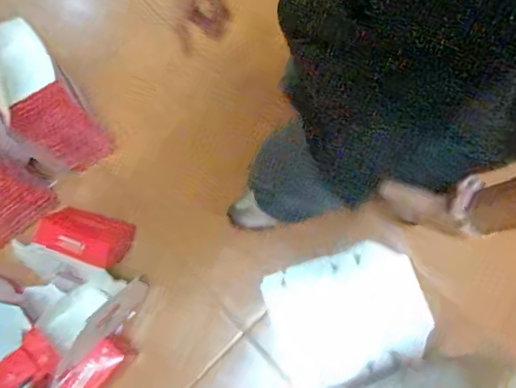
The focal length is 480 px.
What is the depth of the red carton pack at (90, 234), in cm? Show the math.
Opposite edges: (37, 223), (129, 250)
True size: about 22.5 cm
Apparent size = sqrt((129 - 37)^2 + (250 - 223)^2) = 96 px
Depth = focal length * true size / apparent size = 480 * 22.5 / 96 = 112.5 cm
